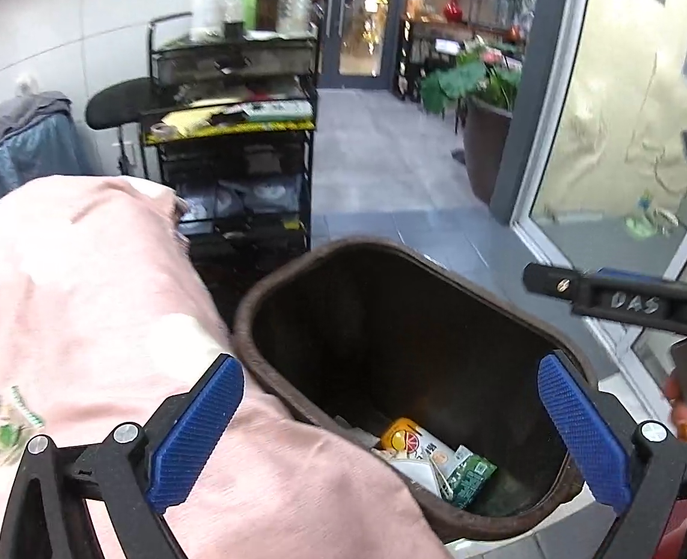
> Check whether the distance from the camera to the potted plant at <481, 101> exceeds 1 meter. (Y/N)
Y
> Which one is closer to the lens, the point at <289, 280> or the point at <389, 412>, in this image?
the point at <289, 280>
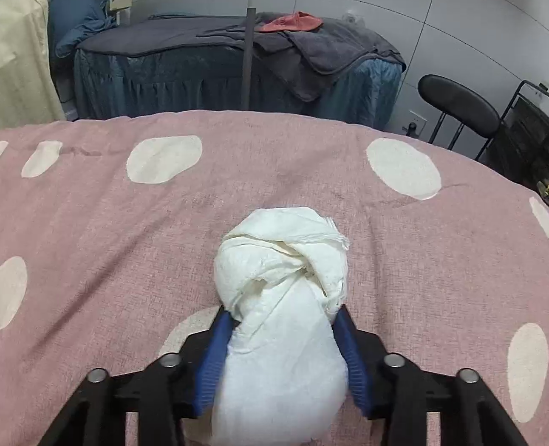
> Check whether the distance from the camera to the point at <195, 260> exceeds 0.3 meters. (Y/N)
N
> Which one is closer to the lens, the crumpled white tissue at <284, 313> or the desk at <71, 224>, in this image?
the crumpled white tissue
